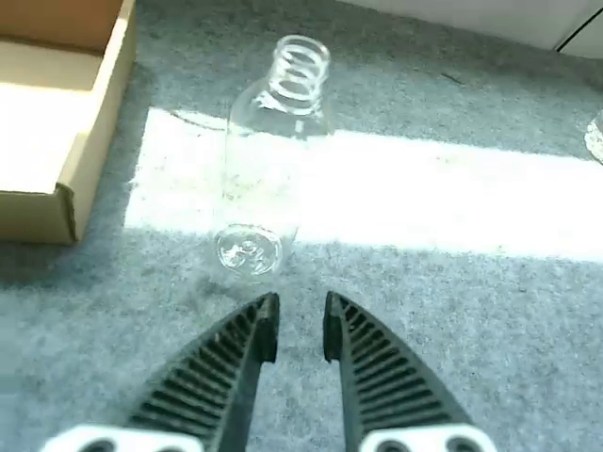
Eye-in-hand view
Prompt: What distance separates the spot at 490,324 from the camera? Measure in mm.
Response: Roughly 231 millimeters from the viewpoint.

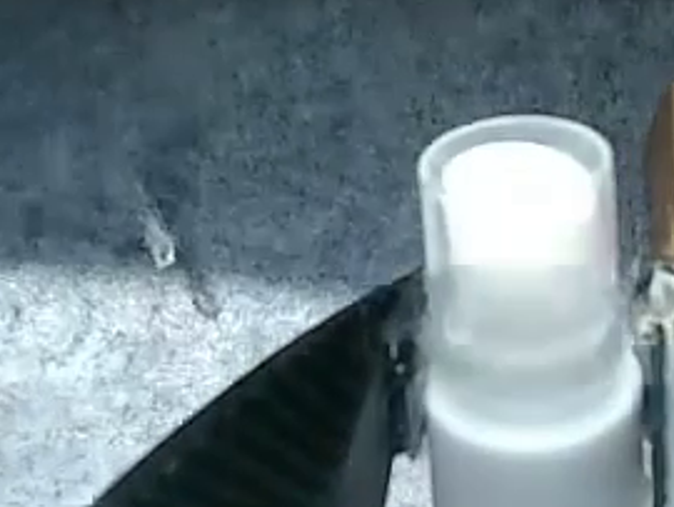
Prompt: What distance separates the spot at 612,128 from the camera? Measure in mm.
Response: Roughly 263 millimeters from the viewpoint.

